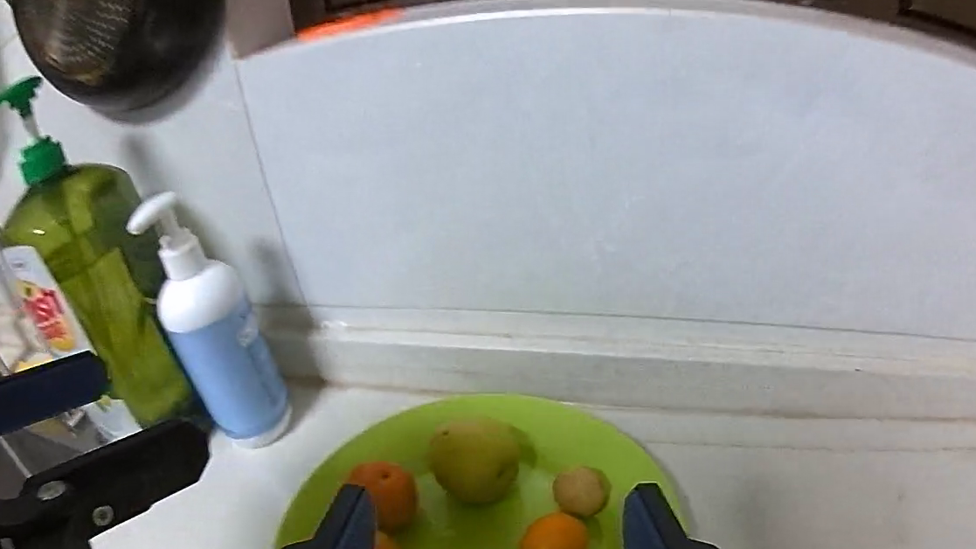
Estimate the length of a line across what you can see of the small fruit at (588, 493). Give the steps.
Physical size ~ 3.2 cm
Edges: (552, 484), (609, 499)
Size in the image = sqrt((609 - 552)**2 + (499 - 484)**2) = 59 px
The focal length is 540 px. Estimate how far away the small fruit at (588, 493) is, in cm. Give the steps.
Distance from the camera = focal length * physical size / size in the image = 540 * 3.2 / 59 = 29.3 cm
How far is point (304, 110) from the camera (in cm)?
28.8
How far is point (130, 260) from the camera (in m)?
0.288
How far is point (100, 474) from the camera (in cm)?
9.7
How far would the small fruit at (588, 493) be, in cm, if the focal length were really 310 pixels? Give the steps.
Distance from the camera = focal length * physical size / size in the image = 310 * 3.2 / 59 = 16.8 cm
